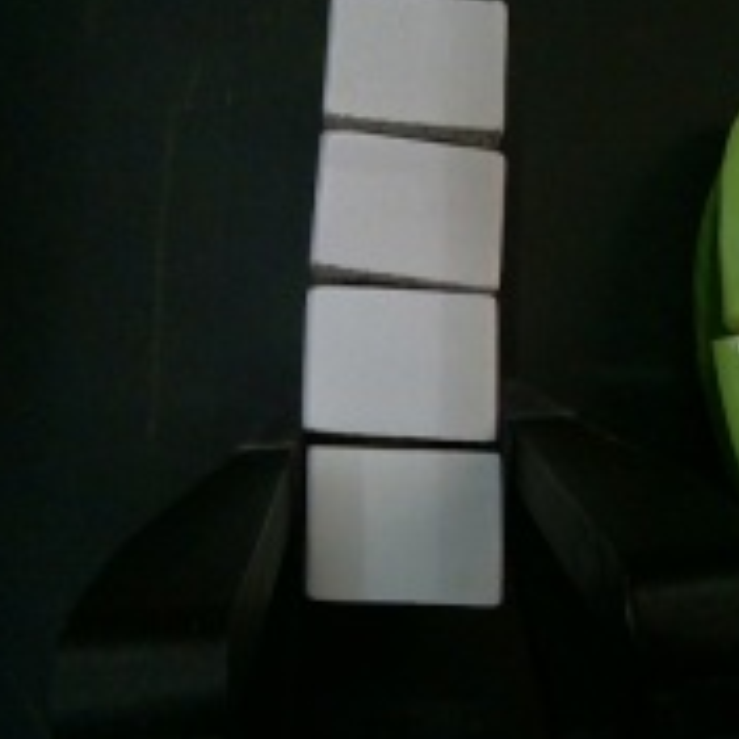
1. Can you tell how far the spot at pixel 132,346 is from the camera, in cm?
14.8 cm
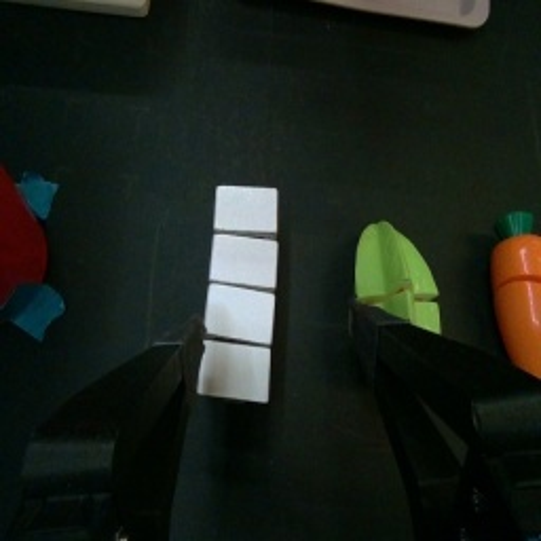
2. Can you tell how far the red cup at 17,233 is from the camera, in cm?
15.9 cm
